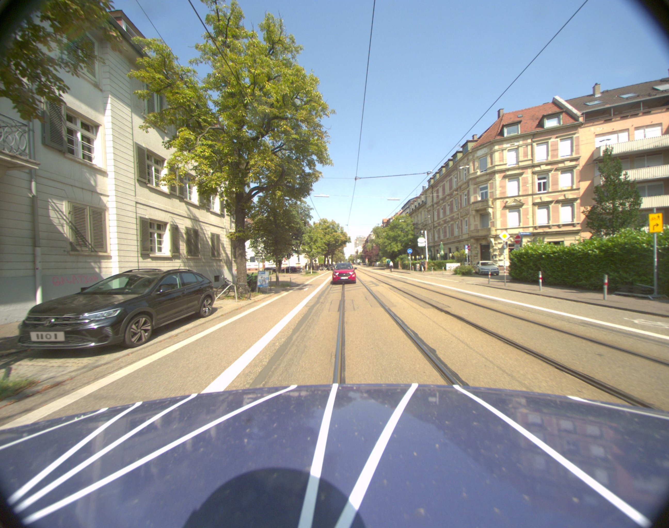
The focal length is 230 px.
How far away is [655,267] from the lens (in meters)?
8.22

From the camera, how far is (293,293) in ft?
45.5

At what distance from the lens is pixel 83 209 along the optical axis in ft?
27.9

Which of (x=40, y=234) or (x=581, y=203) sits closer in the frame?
(x=40, y=234)

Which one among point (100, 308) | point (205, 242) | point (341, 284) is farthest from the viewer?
point (341, 284)

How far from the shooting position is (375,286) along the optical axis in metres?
17.2

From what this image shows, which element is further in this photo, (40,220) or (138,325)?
(40,220)

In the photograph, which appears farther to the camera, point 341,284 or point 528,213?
point 528,213

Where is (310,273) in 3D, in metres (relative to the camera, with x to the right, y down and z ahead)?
(-4.03, 1.03, 38.03)

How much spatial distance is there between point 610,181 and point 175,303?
3281 centimetres

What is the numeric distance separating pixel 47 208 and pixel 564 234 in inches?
1526

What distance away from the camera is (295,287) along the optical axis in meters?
18.5

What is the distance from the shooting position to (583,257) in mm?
10549

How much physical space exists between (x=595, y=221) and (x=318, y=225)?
4509cm

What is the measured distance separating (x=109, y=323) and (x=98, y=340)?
370 mm

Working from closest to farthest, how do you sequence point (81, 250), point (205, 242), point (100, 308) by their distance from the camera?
1. point (100, 308)
2. point (81, 250)
3. point (205, 242)

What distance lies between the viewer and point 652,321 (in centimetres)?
634

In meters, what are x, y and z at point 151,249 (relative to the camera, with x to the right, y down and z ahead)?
(-9.05, -0.84, 11.53)

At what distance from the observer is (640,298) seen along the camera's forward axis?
8187 millimetres

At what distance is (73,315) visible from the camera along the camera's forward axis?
413 cm

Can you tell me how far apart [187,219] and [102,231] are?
4806mm

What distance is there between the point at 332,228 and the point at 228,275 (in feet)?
130

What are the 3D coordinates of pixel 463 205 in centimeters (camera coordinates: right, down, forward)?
(1785, -853, 3276)
